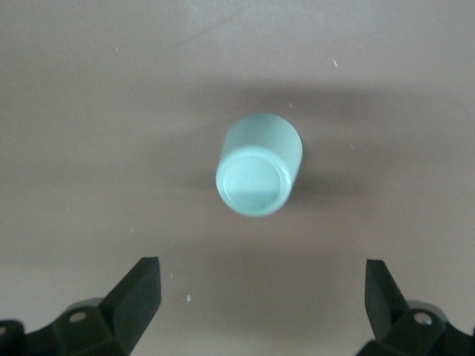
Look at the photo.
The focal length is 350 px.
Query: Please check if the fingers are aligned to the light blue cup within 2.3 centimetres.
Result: No
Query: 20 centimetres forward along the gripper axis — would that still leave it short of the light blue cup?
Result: No
